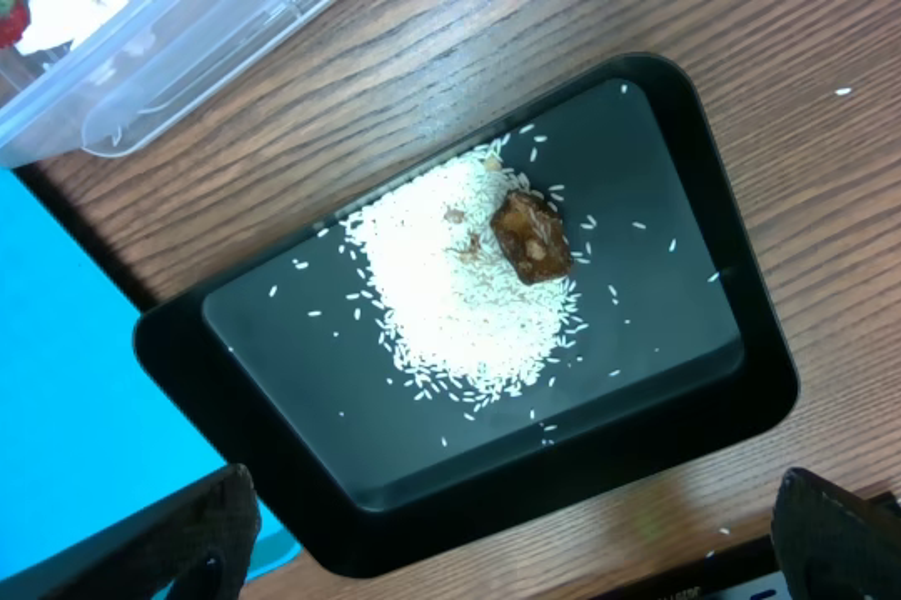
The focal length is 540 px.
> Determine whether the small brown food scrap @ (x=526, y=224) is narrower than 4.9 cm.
yes
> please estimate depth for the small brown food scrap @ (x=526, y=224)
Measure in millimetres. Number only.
241
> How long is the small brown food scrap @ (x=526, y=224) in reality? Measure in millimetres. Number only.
44
